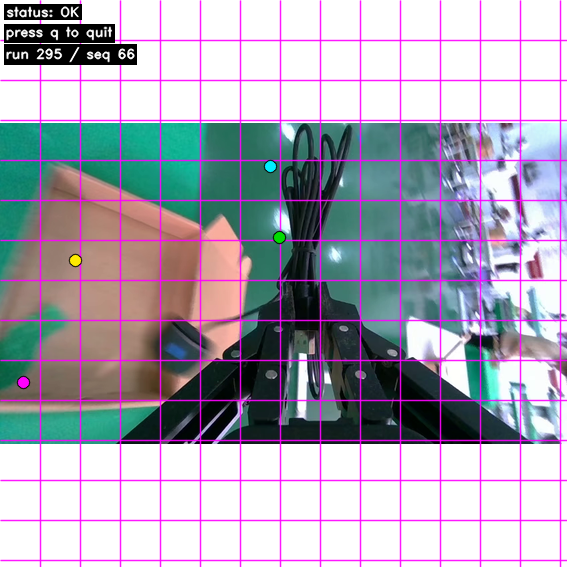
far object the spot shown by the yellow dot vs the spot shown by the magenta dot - the spot shown by the yellow dot
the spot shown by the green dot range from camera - 610mm
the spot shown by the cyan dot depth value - 618mm
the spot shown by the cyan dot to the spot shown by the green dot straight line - 155mm
